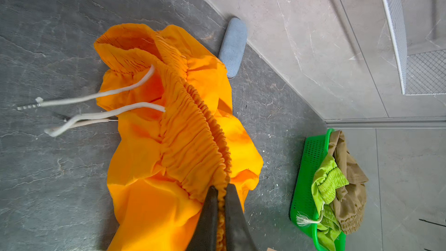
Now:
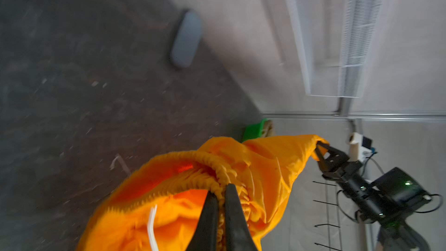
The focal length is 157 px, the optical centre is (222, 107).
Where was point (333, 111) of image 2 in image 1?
[445, 115]
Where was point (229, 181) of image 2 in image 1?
moved
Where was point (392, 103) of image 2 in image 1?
out of view
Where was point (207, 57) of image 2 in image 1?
[255, 63]
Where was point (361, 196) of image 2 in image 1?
out of view
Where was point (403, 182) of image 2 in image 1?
moved
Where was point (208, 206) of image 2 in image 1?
on the gripper
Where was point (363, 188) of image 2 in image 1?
out of view
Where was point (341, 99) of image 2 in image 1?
out of view
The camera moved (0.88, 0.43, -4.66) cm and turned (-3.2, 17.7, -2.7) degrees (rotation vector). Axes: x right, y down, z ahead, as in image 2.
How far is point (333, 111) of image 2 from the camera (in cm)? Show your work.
Match in image 1: (445, 115)
Lens distortion: small
With the camera's turn undone = (445, 115) rotated by (3.2, -17.7, 2.7) degrees = (340, 112)
Disparity in x = 340 - 333 = 7 px, too small to triangulate
Depth ~ 81.9 cm
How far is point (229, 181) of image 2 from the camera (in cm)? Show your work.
Match in image 1: it moved, so can't triangulate
Depth ~ 8.2 cm
